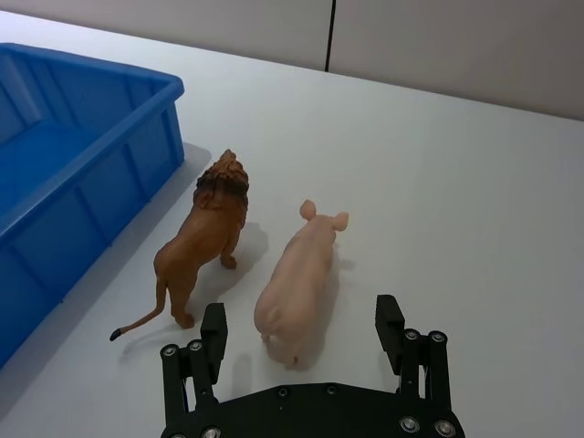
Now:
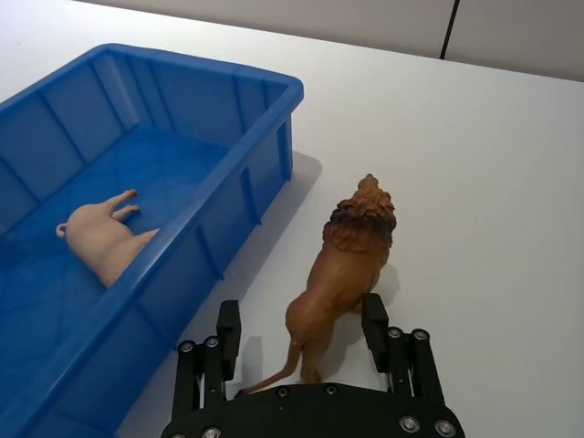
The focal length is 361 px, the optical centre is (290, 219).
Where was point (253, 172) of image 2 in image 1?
[136, 152]
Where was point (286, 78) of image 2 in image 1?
[170, 77]
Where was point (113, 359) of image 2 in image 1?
out of view
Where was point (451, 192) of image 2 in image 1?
[318, 174]
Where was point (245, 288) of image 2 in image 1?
[131, 253]
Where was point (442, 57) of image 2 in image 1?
[326, 69]
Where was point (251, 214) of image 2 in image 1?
[140, 192]
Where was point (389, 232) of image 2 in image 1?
[243, 194]
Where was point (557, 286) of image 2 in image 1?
[389, 239]
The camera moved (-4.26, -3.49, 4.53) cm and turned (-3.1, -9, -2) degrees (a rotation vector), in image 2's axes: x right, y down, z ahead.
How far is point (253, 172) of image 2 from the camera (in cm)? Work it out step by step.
Same point in image 1: (136, 152)
Lens distortion: small
With the camera's turn undone = (136, 152) rotated by (3.1, 9, 2) degrees = (201, 131)
Disparity in x = 201 − 253 = -52 px
Pixels from centre = 201 − 290 = -89 px
Depth = (focal length × move right − pixels from centre × move ahead) ÷ disparity = (361 × (-4.26) − (-89) × 4.53) ÷ (-52) = (-1537.86 − (-403.17)) ÷ (-52) = -1134.69 ÷ (-52) = 21.8 cm
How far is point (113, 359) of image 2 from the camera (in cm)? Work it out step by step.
Same point in image 1: out of view, so can't triangulate
Depth by eye ≈ 14.9 cm
